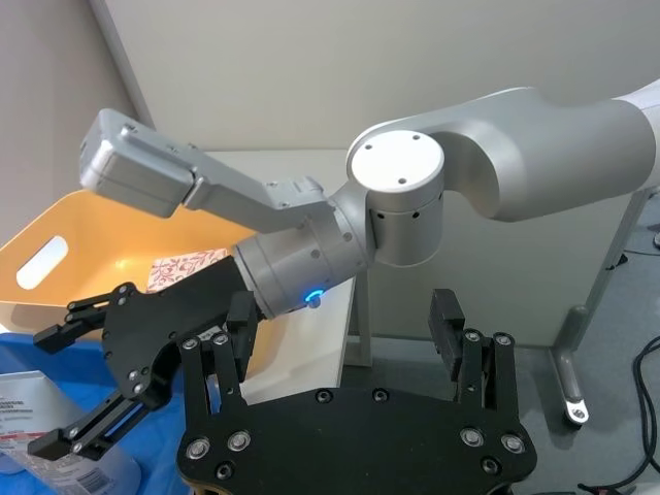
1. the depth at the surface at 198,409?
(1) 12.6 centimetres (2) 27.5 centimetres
(1) 12.6 centimetres
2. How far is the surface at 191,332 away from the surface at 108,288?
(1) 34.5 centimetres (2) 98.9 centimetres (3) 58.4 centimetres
(1) 34.5 centimetres
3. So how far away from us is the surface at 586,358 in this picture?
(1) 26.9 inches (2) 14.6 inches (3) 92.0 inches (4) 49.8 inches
(4) 49.8 inches
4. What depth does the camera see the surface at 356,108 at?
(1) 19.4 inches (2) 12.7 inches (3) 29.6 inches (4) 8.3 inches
(3) 29.6 inches
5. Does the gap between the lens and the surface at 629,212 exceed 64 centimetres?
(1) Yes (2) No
(1) Yes
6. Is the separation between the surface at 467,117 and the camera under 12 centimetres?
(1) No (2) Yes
(1) No
